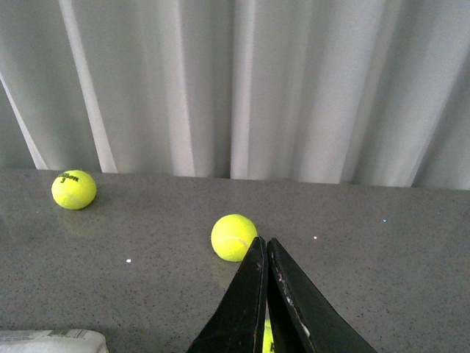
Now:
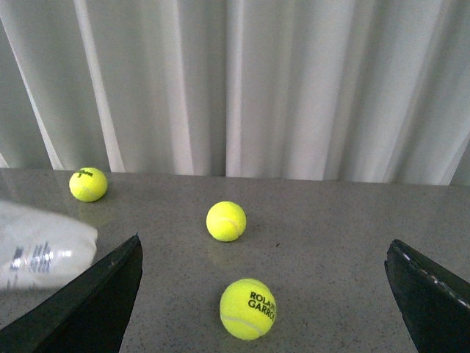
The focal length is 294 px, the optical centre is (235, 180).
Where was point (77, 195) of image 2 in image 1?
[61, 202]
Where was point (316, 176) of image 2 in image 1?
[332, 178]
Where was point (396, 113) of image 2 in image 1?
[428, 110]
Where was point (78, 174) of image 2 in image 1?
[61, 179]
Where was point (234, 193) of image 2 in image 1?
[241, 198]
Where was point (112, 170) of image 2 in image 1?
[103, 170]
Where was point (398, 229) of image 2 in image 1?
[429, 245]
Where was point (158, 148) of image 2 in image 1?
[154, 146]
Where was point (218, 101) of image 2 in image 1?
[223, 93]
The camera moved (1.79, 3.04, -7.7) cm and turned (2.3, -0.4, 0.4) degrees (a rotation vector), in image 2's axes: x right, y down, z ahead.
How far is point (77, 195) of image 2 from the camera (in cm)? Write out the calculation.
Match in image 1: (61, 202)
Lens distortion: small
Without the rotation = (61, 202) rotated by (-2.3, 0.4, -0.4) degrees = (63, 215)
Shift in y = 215 − 195 = 20 px
Pixels from centre = 215 − 180 = 35 px
Depth = (focal length × move down − pixels from centre × move ahead) ÷ shift = (294 × 3.04 − 35 × (-7.7)) ÷ 20 = (893.76 − (-269.5)) ÷ 20 = 1163.26 ÷ 20 = 58.2 cm
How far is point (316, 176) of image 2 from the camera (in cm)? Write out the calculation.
Match in image 1: (332, 178)
Lens distortion: small
Without the rotation = (332, 178) rotated by (-2.3, 0.4, -0.4) degrees = (334, 189)
Shift in x = 334 − 316 = 18 px
Pixels from centre = 334 − 235 = 99 px
Depth = (focal length × move right − pixels from centre × move ahead) ÷ shift = (294 × 1.79 − 99 × (-7.7)) ÷ 18 = (526.26 − (-762.3)) ÷ 18 = 1288.56 ÷ 18 = 71.6 cm
